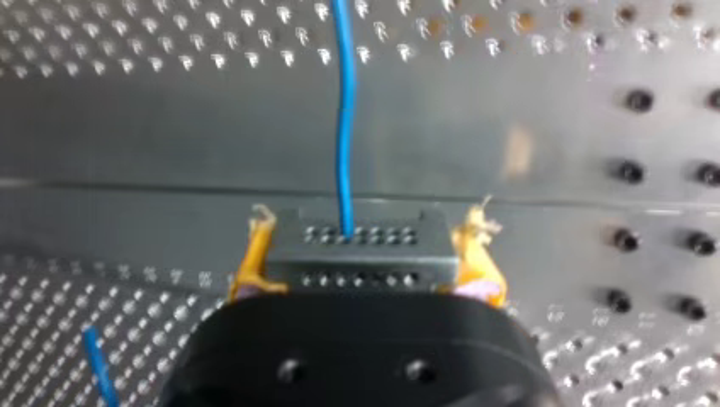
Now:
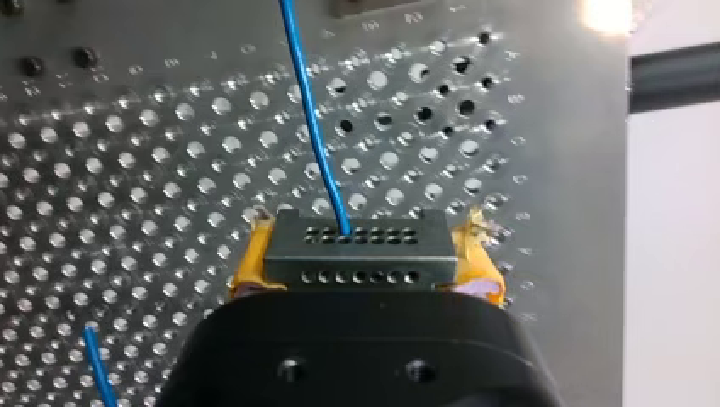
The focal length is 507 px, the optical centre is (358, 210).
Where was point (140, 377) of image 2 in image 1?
out of view
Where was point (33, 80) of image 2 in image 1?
[606, 311]
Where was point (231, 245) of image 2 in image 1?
out of view
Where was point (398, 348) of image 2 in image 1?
on the gripper
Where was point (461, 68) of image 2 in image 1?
out of view
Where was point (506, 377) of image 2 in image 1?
on the gripper
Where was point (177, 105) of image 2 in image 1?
out of view
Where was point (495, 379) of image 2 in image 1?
on the gripper
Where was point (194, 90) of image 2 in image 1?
out of view
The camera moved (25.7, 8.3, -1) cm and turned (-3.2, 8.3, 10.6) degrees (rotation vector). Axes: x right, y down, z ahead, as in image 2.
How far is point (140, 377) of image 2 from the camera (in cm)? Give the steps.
In image 1: out of view, so can't triangulate
Depth by eye ~ 33.4 cm
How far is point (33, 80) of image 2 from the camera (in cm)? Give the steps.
In image 1: (606, 311)
Lens distortion: small
With the camera's turn undone = (606, 311) rotated by (3.2, -8.3, -10.6) degrees = (530, 239)
Disparity in x = 530 - 33 = 497 px
Pixels from centre = 530 - 358 = 172 px
Depth = (focal length * move right - pixels from centre * move ahead) / disparity = (507 * 25.7 - 172 * (-1)) / 497 = (13029.9 - (-172)) / 497 = 13201.9 / 497 = 26.6 cm
